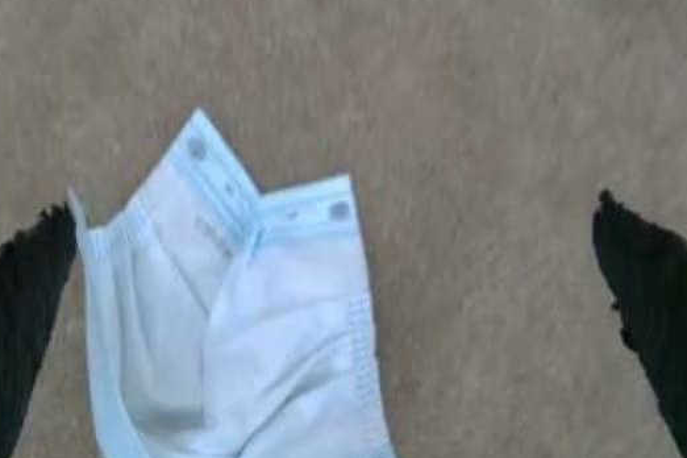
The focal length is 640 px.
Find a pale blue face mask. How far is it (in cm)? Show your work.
Location: (240, 419)
Endpoints: (87, 344), (369, 295)
Size in pixels = sqrt((369 - 87)**2 + (344 - 295)**2) = 286 px
True size ~ 9.9 cm
Depth = focal length * true size / size in pixels = 640 * 9.9 / 286 = 22.2 cm
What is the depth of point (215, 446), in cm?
21.7
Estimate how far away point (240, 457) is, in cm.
21.6
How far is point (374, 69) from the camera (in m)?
0.252
